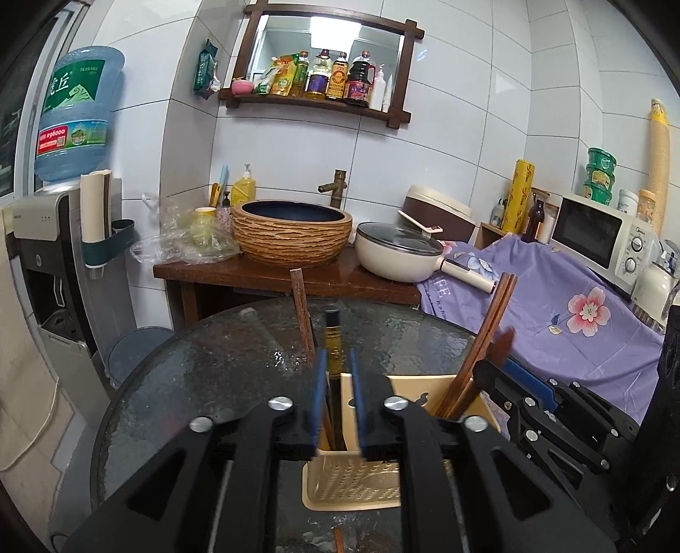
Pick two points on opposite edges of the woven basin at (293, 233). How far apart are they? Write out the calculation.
Actual size ≈ 35.1 cm
Opposite edges: (232, 231), (348, 237)
Apparent size = √((348 − 232)² + (237 − 231)²) = 116 px
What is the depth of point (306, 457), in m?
0.061
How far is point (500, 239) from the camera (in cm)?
97.0
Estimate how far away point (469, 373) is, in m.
0.197
